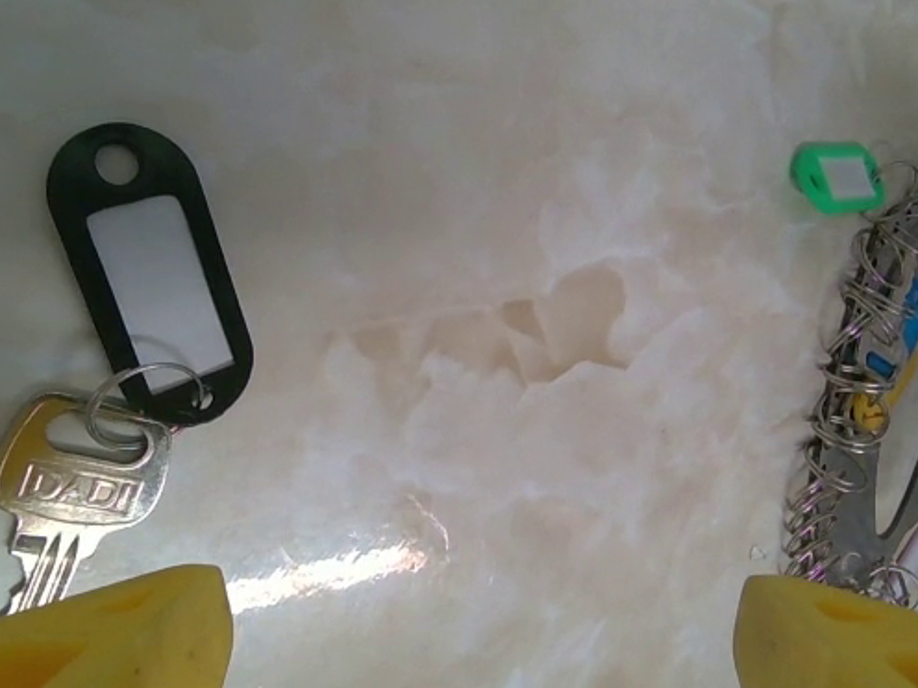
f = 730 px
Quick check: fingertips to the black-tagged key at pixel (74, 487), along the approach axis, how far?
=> 23mm.
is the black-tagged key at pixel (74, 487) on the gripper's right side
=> No.
